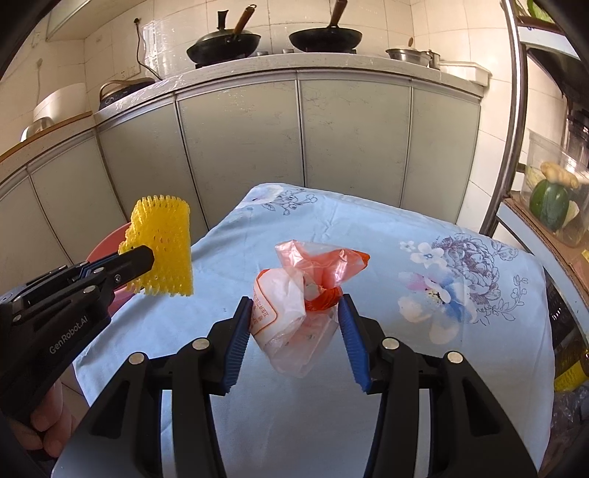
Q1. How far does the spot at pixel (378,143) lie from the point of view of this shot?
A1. 716 mm

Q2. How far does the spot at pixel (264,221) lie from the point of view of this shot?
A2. 340 mm

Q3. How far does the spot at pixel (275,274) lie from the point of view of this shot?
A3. 122 mm

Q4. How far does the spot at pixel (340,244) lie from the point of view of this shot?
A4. 295 mm

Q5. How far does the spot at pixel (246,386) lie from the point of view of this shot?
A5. 161 mm

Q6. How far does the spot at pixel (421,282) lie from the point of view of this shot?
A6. 233 mm

